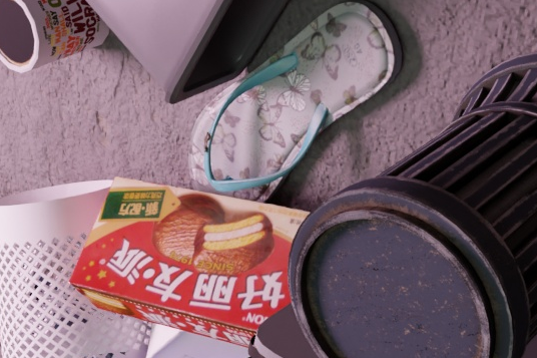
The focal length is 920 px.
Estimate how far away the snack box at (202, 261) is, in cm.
80.1
